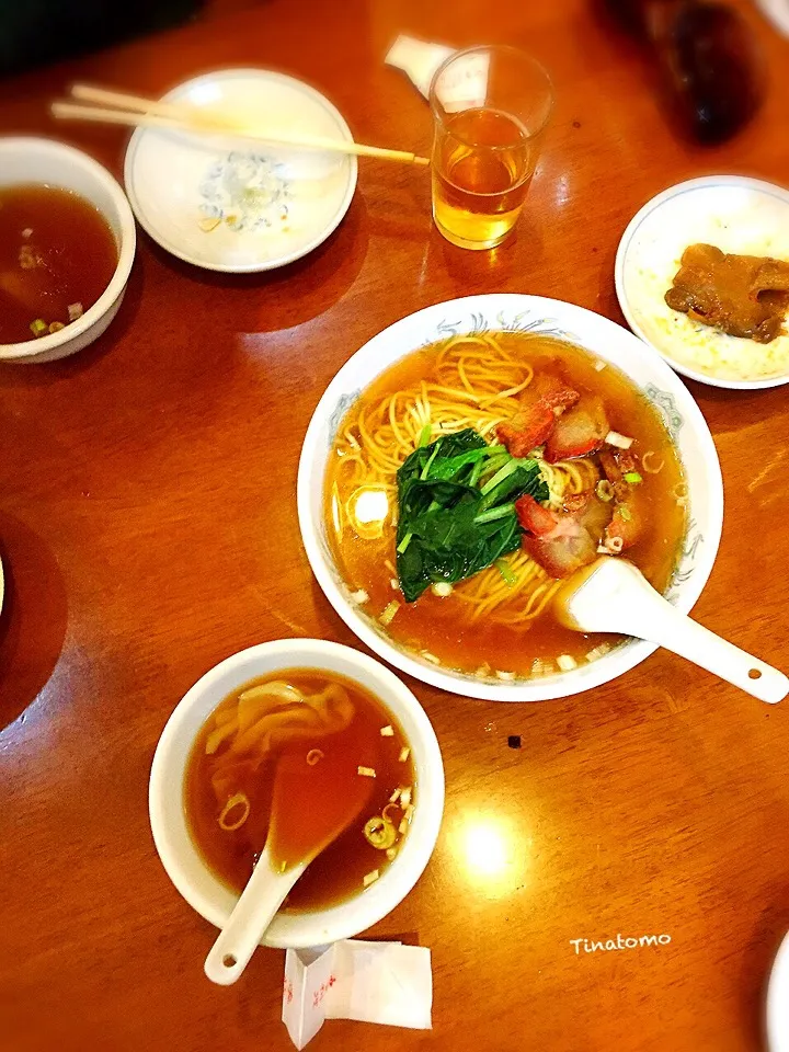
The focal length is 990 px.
(1) How far is the bowl of noodle soup located at (469, 425) from the ceramic spoon in bowl located at (288, 848), in inches?
Solution: 9.4
(2) Estimate how far from the lens the pair of chopsticks located at (203, 124) is. Use inches.
Solution: 23.1
(3) I'd like the distance from the camera to the small bowl of broth located at (311, 735). Use inches.
Solution: 18.6
(4) The ramen bowl located at (538, 323) vs the ceramic spoon in bowl located at (288, 848), which is nearer the lens?
Solution: ceramic spoon in bowl
